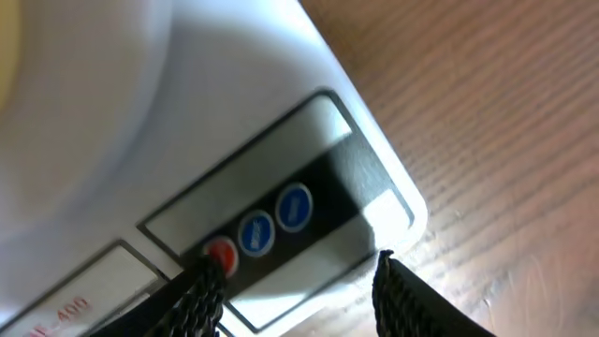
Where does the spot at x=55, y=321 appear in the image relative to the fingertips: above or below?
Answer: below
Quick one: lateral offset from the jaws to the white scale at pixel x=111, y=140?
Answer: left by 1.7 inches
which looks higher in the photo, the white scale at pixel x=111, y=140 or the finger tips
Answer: the white scale at pixel x=111, y=140
